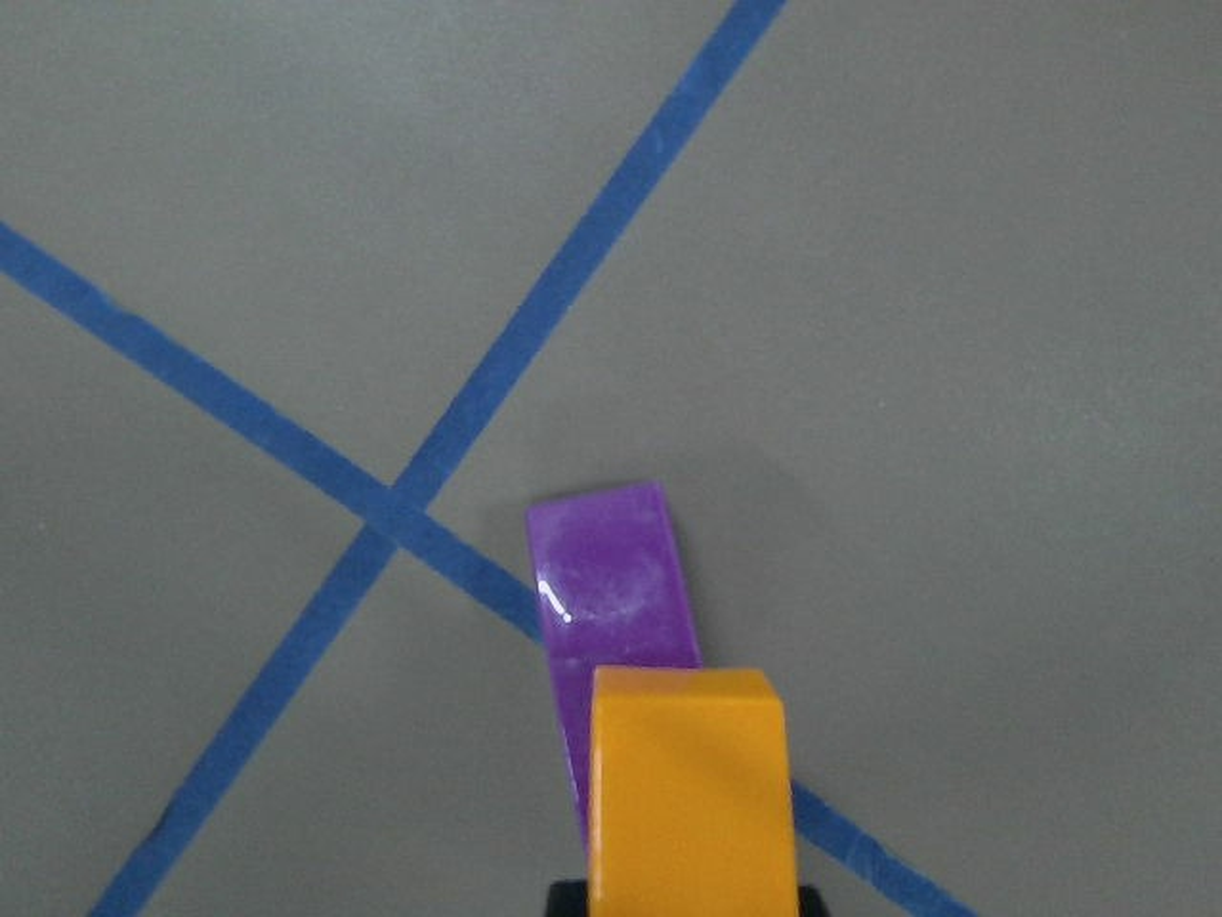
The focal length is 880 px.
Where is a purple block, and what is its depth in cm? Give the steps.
Location: (608, 577)
Edges: (552, 673), (696, 645)
Span in the image = sqrt((696 - 552)^2 + (673 - 645)^2) = 147 px
Physical span: about 3.0 cm
Depth = focal length * physical span / span in the image = 880 * 3.0 / 147 = 18.0 cm
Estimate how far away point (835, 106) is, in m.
0.209
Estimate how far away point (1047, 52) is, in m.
0.208
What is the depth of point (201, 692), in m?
0.211
